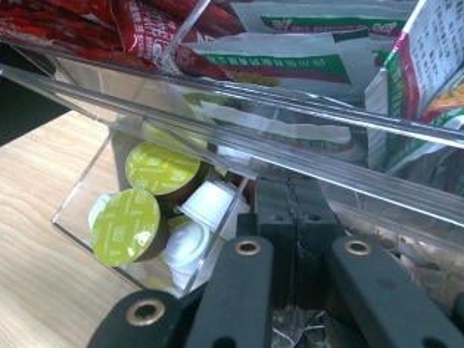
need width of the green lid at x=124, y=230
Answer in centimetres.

5.3

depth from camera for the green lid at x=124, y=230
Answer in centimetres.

20.7

